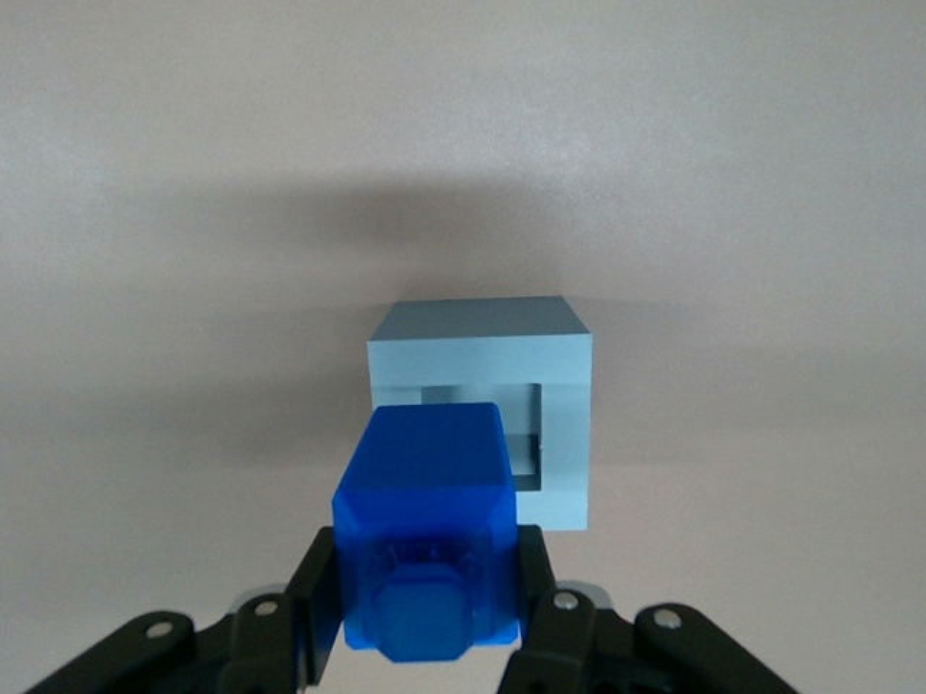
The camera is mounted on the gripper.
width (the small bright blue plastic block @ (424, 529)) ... 5 cm.
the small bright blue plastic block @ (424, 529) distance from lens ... 14 cm.
